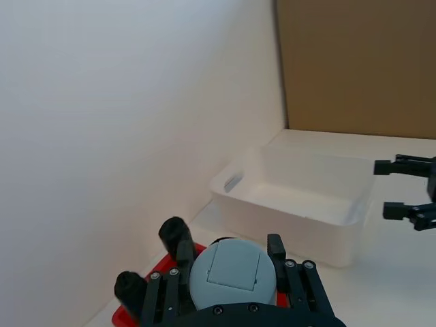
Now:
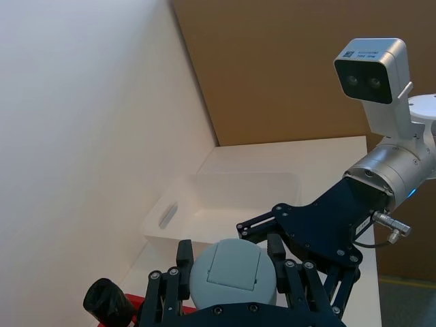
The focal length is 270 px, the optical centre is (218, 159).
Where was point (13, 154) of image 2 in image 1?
[118, 93]
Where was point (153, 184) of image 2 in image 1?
[222, 150]
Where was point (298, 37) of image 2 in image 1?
[405, 20]
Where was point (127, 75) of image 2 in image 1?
[218, 40]
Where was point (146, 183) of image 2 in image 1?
[216, 148]
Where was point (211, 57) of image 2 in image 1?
[300, 34]
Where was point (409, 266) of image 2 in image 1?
out of view
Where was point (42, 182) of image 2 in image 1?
[134, 124]
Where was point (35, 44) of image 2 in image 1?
out of view
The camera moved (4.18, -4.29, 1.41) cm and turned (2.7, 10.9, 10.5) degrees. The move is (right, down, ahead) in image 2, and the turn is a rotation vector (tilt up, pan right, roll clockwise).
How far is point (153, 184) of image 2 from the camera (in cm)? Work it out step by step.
Same point in image 1: (222, 150)
Lens distortion: small
Corrected for the turn = (222, 150) rotated by (-2.7, -10.9, -10.5) degrees = (170, 167)
Shift in x = 170 - 153 = 17 px
Pixels from centre = 170 - 218 = -48 px
Depth = (focal length * move right - pixels from centre * move ahead) / shift = (270 * 4.18 - (-48) * 1.41) / 17 = (1128.6 - (-67.68)) / 17 = 1196.28 / 17 = 70.4 cm
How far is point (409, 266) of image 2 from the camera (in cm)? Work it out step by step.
Same point in image 1: out of view, so can't triangulate
Estimated depth ≈ 103.5 cm
